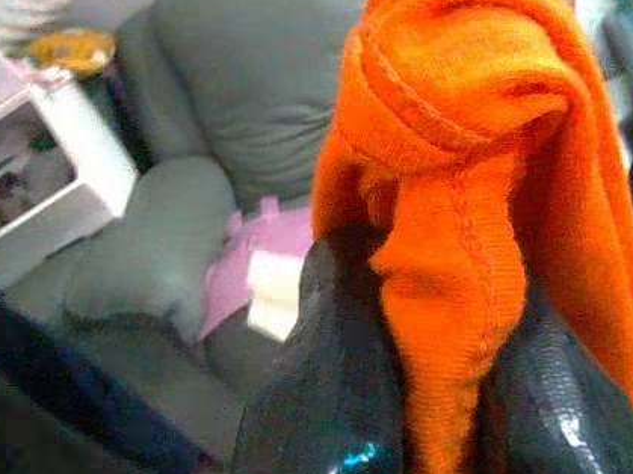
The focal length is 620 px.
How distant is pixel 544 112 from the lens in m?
0.063

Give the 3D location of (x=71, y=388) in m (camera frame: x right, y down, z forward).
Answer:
(-0.347, 0.217, 0.905)

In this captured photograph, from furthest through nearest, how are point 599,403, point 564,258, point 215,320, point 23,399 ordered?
1. point 215,320
2. point 23,399
3. point 564,258
4. point 599,403

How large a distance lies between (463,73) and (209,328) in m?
1.020

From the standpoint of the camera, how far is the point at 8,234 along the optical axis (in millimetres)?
1202

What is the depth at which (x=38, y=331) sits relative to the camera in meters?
0.893

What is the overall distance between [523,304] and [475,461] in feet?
0.060

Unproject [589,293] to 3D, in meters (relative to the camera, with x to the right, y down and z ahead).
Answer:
(0.039, 0.008, 0.083)

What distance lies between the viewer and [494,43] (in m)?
0.061

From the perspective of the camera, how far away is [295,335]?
2.75 inches

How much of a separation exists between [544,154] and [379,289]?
0.026m

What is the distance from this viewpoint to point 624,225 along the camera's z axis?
3.32 inches

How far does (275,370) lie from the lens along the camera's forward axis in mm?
66

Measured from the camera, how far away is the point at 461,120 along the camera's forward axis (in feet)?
0.195

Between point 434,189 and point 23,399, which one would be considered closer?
point 434,189

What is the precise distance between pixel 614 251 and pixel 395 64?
1.64 inches

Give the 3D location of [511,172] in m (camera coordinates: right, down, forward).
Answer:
(0.022, -0.007, 0.066)

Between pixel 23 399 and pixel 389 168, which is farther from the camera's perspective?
pixel 23 399

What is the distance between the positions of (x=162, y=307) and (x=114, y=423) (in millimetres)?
209

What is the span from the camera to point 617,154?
0.078 meters

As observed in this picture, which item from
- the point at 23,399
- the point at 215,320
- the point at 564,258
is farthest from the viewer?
the point at 215,320
